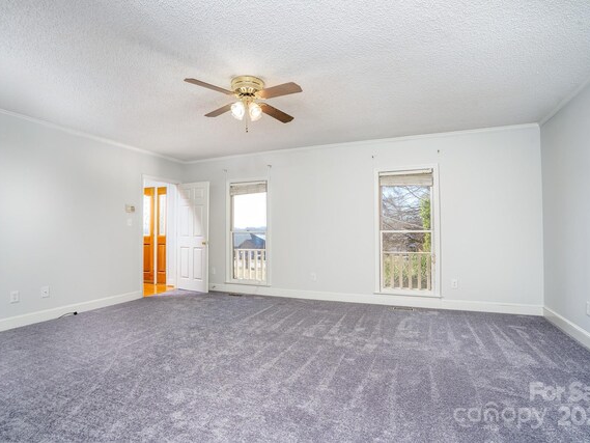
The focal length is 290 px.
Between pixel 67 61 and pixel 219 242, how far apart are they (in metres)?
3.68

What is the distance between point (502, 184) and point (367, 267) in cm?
220

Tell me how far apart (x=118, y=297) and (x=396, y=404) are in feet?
14.9

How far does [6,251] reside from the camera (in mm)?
3565

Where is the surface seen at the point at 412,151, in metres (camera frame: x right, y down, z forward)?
(1.79, -1.06, 4.43)

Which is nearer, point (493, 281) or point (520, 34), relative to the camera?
point (520, 34)

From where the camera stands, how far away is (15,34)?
7.08 feet

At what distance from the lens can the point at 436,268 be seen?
421 cm

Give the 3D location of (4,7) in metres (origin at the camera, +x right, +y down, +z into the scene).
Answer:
(-1.81, -1.33, 1.91)

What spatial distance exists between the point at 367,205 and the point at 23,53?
13.5 ft

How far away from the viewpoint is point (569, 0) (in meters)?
1.74

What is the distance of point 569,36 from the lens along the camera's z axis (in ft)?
6.79

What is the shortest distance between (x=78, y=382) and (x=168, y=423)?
1017mm

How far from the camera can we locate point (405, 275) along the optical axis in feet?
16.0

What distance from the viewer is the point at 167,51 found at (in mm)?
2351

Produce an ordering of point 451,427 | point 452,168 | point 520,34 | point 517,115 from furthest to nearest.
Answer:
point 452,168, point 517,115, point 520,34, point 451,427

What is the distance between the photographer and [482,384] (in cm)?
211

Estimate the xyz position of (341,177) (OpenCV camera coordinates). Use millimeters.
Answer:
(776, -716, 4823)

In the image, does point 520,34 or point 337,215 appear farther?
point 337,215

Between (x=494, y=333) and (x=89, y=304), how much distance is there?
208 inches

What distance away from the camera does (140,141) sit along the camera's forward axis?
187 inches

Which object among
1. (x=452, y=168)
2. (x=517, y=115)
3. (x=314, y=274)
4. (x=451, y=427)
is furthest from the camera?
(x=314, y=274)
